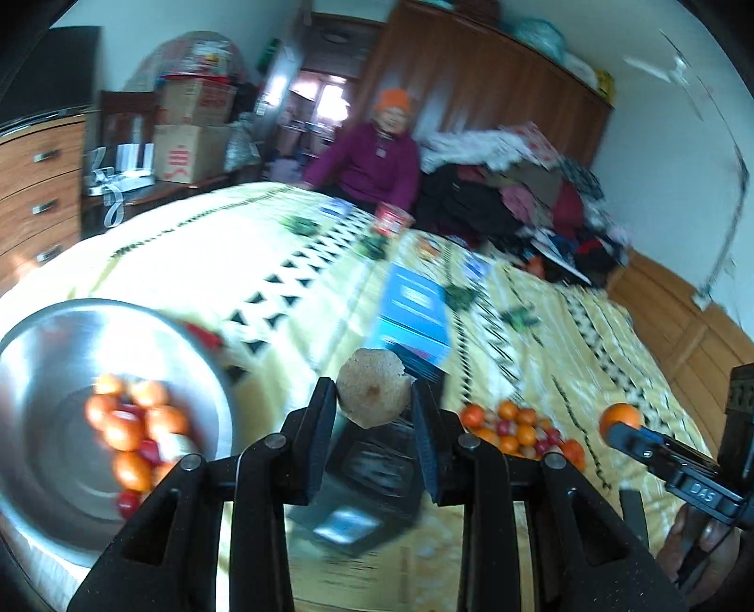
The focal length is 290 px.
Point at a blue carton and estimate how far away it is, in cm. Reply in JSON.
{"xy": [412, 319], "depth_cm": 32.1}
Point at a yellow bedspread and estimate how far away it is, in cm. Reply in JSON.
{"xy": [291, 302], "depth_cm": 50.3}
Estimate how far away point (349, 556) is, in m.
0.174
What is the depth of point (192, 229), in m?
0.577
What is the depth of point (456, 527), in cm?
26.2
